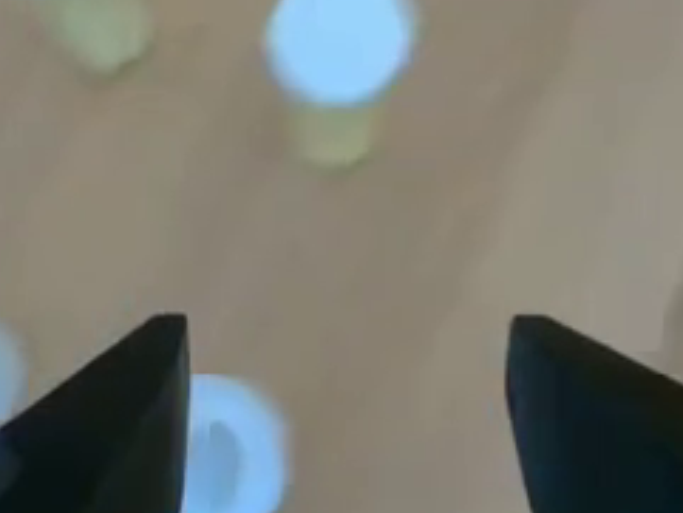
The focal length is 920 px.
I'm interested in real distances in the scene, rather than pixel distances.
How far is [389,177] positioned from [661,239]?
6.8 centimetres

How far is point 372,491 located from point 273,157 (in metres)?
0.085

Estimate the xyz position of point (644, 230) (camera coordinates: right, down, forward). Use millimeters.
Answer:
(73, -7, 231)

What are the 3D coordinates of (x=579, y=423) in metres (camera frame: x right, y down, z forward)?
(0.021, 0.015, 0.086)

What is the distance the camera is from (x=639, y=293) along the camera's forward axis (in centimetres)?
22.9

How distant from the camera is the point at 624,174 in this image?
23.4cm

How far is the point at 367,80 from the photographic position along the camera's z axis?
17.1cm

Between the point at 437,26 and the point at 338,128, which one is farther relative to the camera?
the point at 437,26

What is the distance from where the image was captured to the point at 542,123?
235 millimetres

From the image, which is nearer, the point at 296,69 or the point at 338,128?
the point at 296,69

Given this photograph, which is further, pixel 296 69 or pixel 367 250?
pixel 367 250

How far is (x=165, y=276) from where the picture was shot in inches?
8.89

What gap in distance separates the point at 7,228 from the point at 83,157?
1.05 inches

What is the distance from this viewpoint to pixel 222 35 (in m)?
0.237

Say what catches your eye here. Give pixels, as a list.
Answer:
- white bottle [222, 466]

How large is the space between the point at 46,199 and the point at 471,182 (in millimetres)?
108

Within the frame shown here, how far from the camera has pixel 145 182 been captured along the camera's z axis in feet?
0.753

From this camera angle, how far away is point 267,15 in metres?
0.238
